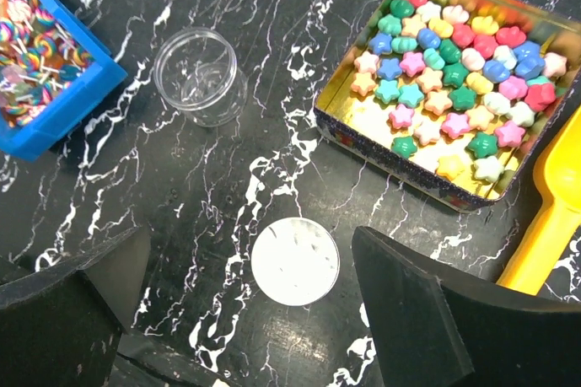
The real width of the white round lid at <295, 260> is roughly 8.3 cm.
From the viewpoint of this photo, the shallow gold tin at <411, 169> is 30.9 cm away.
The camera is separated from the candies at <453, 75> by 33.9 cm.
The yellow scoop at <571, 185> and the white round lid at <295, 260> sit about 23.8 cm from each other.
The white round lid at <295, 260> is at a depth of 34.5 cm.
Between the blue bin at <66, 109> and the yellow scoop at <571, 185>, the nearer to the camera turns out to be the yellow scoop.
